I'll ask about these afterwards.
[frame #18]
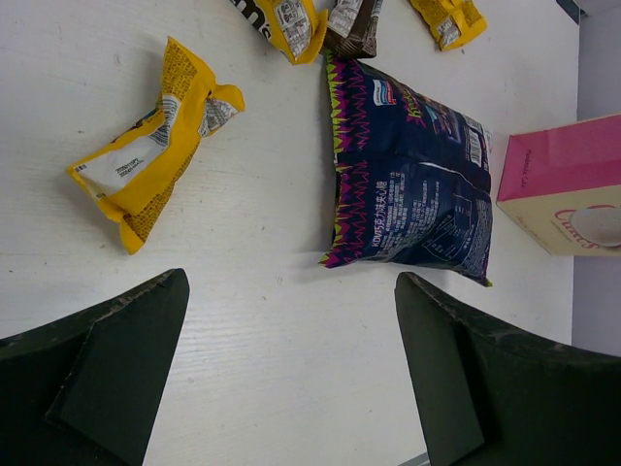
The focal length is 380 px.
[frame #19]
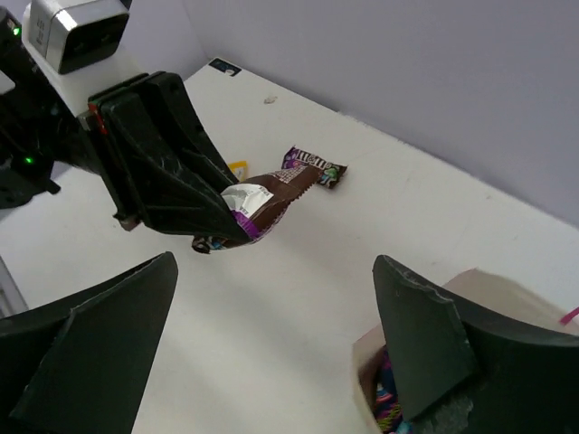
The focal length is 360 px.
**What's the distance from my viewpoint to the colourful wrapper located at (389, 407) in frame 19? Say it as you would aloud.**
Thirty-four centimetres

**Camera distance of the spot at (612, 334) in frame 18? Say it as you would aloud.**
Seventy centimetres

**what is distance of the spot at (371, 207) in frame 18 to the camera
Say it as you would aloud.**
Thirty centimetres

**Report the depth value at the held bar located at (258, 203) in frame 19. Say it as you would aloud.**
Twenty-one centimetres

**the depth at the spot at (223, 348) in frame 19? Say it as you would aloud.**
Fifty-four centimetres

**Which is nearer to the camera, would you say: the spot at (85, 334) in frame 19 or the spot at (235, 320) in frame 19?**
The spot at (85, 334) in frame 19

